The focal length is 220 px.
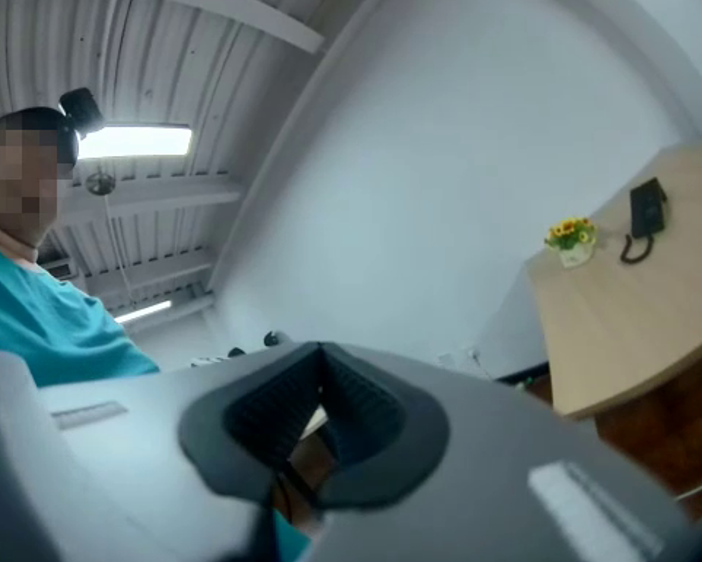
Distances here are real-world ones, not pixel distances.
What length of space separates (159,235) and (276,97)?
2161 mm

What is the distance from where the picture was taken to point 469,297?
124.5cm

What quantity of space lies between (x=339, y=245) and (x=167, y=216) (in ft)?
6.589

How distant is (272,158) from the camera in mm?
1603

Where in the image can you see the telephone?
(645, 208)

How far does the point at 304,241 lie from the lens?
1.812 meters

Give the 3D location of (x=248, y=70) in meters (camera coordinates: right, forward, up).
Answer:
(-0.691, 1.022, 1.478)

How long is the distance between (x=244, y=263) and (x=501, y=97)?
283.1 cm

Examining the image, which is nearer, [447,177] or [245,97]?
[447,177]

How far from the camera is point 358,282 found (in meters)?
1.658

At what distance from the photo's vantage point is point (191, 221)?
7.298 feet

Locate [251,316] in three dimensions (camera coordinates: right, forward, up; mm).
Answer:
(-1379, 2933, -528)

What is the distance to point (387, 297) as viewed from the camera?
1.561 meters

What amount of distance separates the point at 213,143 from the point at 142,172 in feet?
2.249

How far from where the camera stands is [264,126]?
56.67 inches

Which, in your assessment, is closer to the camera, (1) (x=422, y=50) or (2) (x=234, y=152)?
(1) (x=422, y=50)

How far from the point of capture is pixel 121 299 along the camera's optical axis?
2.520m

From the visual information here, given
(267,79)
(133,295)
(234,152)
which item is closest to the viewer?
(267,79)
